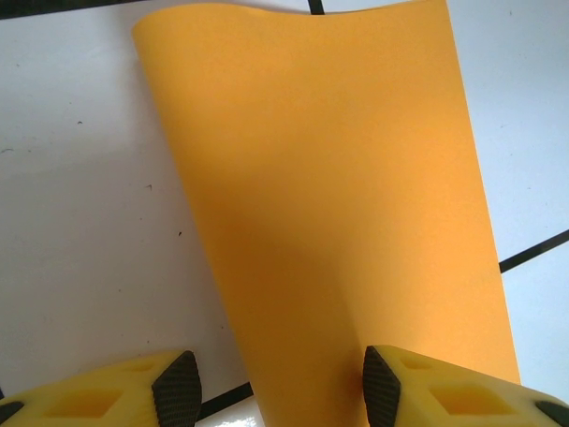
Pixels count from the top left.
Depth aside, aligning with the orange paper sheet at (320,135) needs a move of 0.4 inches right and 2.0 inches up.
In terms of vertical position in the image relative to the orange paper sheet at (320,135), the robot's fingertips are further down.
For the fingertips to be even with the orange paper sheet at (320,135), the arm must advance 1.0 inches.
